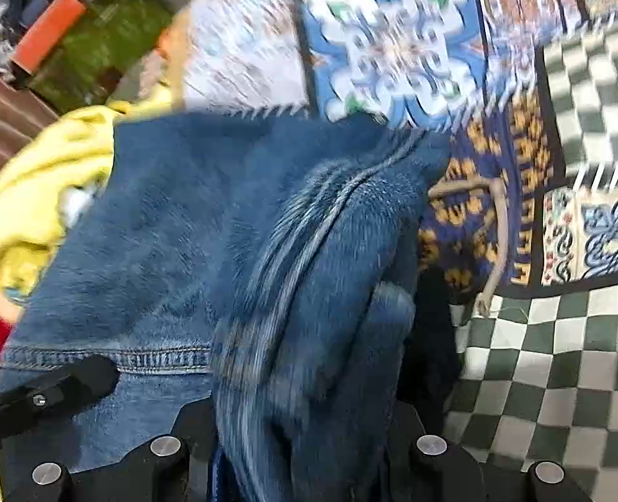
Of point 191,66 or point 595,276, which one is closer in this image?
point 595,276

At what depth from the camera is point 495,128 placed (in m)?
0.172

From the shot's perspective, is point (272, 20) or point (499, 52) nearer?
point (499, 52)

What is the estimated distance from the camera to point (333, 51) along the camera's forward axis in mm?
239

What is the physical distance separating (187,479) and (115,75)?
129.7cm

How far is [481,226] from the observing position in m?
0.162

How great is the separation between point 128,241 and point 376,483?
12.7cm

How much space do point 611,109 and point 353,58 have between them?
165 mm

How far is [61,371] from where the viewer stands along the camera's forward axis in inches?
4.76

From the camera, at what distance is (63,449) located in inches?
4.73

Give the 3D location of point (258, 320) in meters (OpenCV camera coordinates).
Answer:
(-0.010, 0.014, 0.078)

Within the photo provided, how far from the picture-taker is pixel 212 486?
6.5cm

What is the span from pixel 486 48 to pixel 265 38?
146 millimetres

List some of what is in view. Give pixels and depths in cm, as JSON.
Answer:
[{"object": "orange box", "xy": [48, 31], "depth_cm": 83.9}]

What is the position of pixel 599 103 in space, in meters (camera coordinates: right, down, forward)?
(0.121, -0.063, 0.123)

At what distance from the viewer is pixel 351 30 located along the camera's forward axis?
233mm

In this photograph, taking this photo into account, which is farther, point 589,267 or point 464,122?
point 464,122

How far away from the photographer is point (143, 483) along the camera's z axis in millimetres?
58
